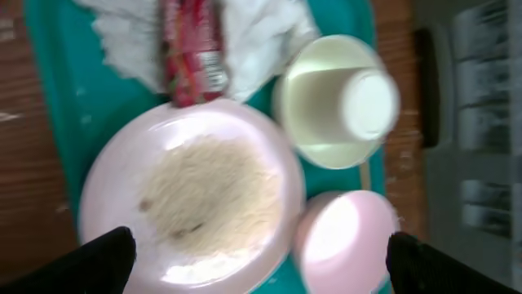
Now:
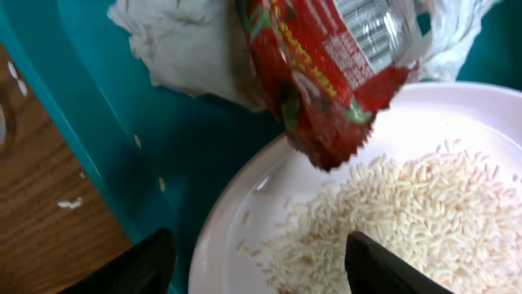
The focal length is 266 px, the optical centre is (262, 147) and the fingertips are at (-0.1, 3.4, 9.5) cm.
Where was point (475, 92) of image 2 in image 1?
[241, 110]
